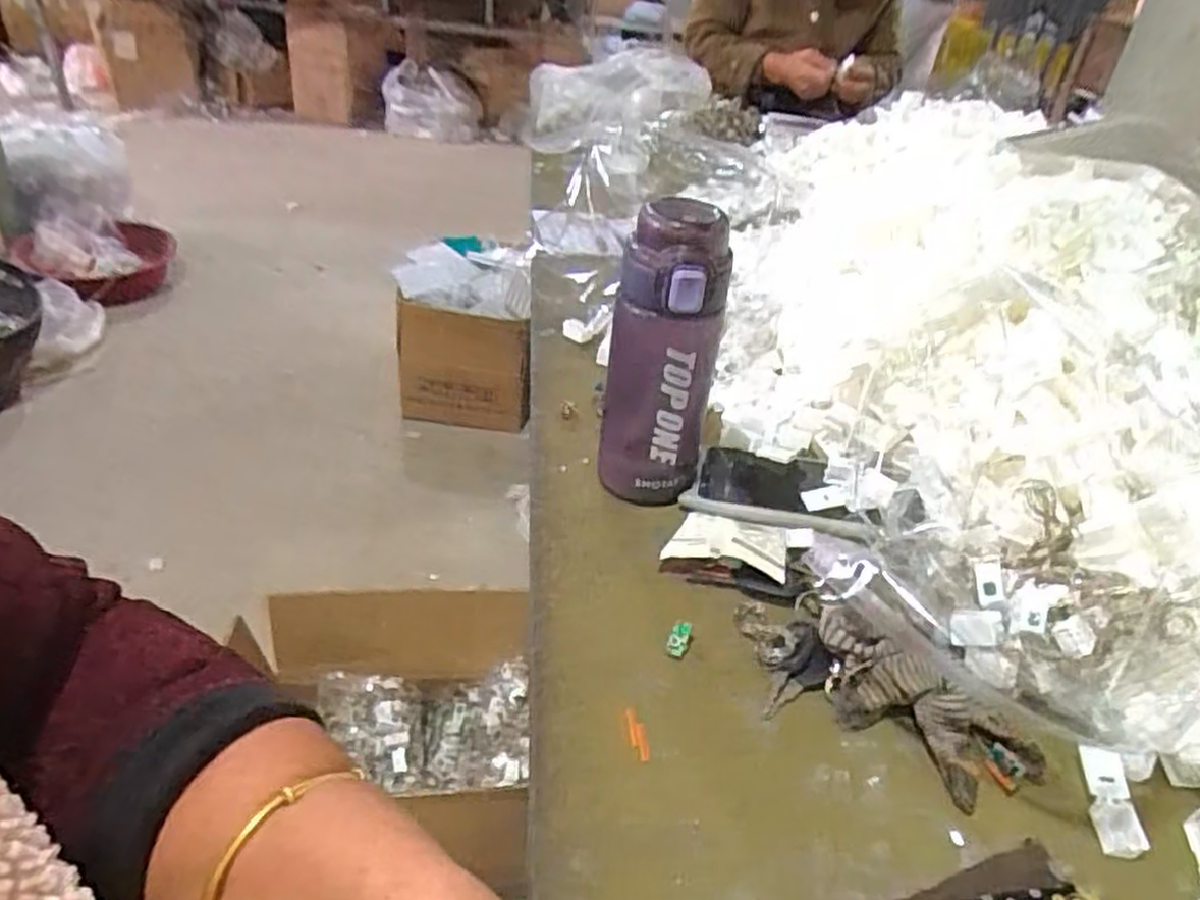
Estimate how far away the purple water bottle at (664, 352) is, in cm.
51.4
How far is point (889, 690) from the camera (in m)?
0.416
